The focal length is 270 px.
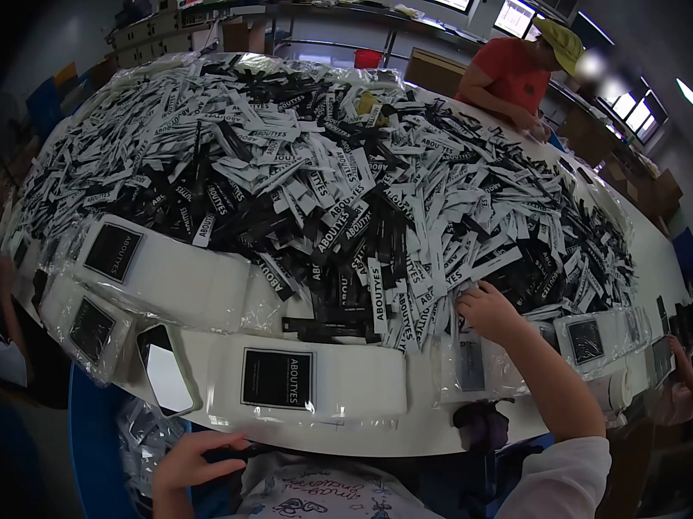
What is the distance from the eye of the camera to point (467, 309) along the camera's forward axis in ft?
1.254

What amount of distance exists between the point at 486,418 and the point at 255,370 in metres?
0.374

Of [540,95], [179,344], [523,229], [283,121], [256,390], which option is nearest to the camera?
[256,390]

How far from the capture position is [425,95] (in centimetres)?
77.7

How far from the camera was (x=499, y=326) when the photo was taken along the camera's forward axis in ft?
1.059

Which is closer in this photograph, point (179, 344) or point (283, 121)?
point (179, 344)

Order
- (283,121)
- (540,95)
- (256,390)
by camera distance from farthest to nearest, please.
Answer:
1. (540,95)
2. (283,121)
3. (256,390)

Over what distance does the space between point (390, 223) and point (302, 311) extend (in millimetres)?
213

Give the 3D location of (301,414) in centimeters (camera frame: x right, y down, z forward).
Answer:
(-6.8, 21.7, 32.4)

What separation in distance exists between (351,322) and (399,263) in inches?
5.04

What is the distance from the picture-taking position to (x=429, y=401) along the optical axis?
37.6 cm

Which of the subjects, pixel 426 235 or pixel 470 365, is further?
pixel 426 235

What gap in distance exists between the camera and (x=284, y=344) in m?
0.364

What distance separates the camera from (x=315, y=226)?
0.419 m

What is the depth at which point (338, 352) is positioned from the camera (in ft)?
1.197

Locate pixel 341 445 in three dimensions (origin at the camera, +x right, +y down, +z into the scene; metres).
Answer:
(-0.013, 0.271, 0.318)

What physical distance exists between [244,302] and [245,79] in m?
0.657

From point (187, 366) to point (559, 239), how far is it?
0.759 m

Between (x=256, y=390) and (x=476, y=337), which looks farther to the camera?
(x=476, y=337)

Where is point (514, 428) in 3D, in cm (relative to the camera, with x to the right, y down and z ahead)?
(40.5, 42.5, 45.9)

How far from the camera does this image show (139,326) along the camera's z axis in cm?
34.3

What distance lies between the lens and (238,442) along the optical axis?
0.256 metres

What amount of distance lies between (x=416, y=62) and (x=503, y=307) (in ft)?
8.017
